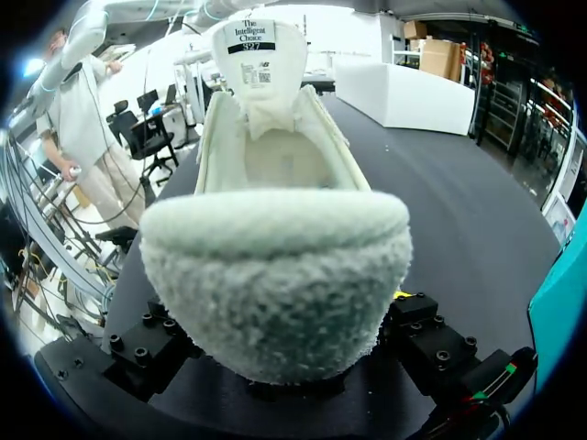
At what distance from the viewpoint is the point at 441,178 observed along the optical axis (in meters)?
0.21

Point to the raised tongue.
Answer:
(259, 56)

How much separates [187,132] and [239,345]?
82.34 inches

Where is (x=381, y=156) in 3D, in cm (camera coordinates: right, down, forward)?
(12.6, -8.6, 25.2)

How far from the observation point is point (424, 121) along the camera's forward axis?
1.097 feet

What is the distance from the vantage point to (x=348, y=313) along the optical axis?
4.7cm

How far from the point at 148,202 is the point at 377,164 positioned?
1.84m

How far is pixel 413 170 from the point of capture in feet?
0.74

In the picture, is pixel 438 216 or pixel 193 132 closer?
pixel 438 216

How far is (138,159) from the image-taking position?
5.208ft

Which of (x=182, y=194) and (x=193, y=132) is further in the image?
(x=193, y=132)

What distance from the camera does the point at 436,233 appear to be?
0.15 metres

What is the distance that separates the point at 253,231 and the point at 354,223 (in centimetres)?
2.4

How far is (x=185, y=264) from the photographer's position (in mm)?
41

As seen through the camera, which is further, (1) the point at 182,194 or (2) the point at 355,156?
(2) the point at 355,156

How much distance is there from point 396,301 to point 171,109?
220.6 cm

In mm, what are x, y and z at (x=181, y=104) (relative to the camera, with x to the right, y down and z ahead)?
(-1264, -1240, 1646)

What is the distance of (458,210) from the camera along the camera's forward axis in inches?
6.47
